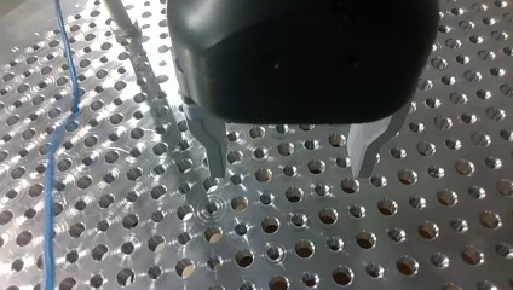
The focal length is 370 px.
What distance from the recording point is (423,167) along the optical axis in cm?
18.6

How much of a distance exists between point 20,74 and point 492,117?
30.6cm

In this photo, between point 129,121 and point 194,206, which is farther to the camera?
point 129,121

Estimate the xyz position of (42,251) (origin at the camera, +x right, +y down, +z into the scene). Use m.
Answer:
(-0.111, 0.049, 0.188)

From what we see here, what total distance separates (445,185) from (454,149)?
0.023m

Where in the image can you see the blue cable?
[76, 98]

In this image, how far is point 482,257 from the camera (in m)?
0.161

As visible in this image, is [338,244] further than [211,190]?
No

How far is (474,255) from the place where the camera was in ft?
0.534

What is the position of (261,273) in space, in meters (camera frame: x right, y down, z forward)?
(0.001, 0.054, 0.169)

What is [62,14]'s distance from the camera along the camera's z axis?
0.970 ft

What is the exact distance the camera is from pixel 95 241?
188mm

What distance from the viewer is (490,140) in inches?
7.46

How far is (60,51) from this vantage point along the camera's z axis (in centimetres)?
27.2

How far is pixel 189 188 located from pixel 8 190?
0.351 ft

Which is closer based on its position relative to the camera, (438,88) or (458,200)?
(458,200)

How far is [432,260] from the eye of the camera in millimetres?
164

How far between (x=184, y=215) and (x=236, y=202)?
0.028m
